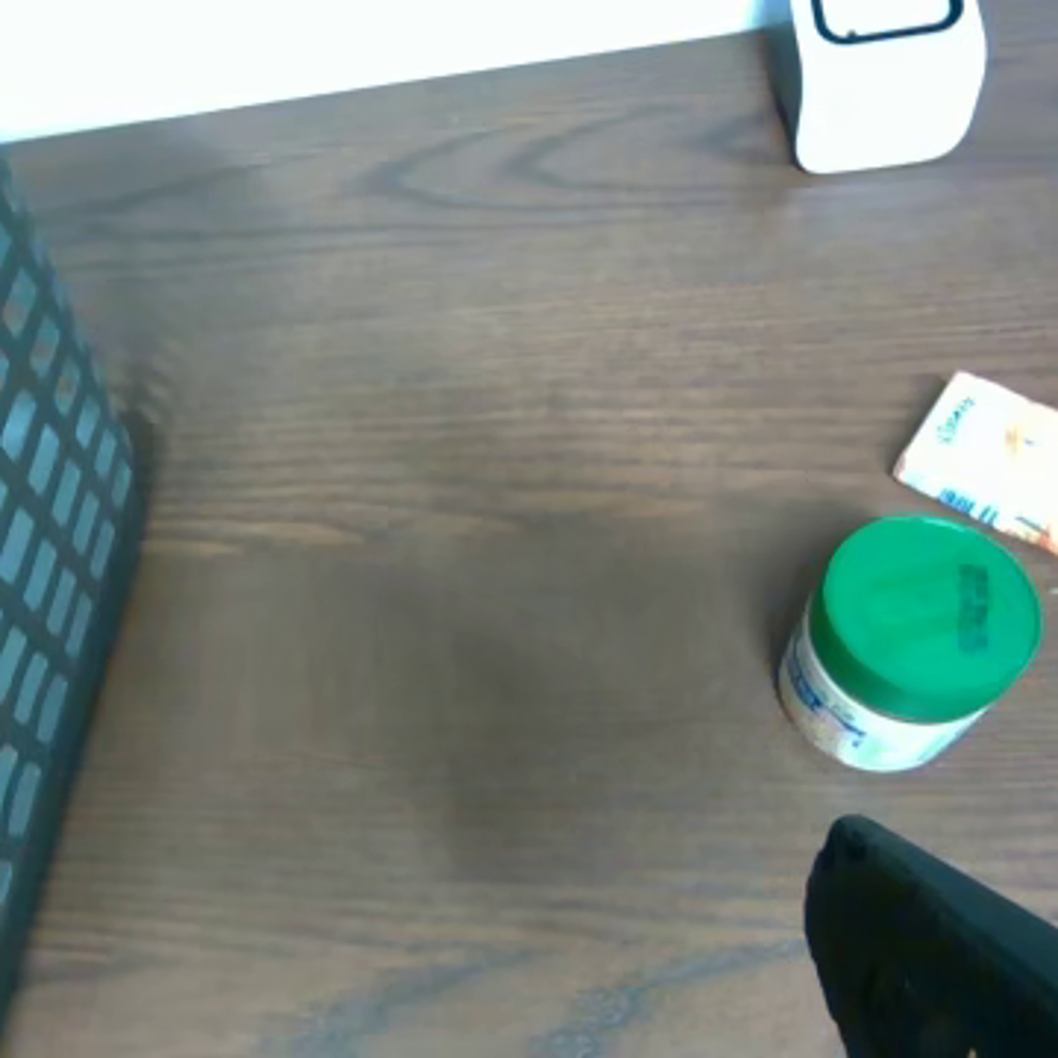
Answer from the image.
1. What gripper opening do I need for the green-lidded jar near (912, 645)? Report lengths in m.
~0.064 meters
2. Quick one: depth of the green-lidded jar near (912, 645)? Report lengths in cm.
~30.3 centimeters
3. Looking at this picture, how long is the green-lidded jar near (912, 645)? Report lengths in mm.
~94 millimeters
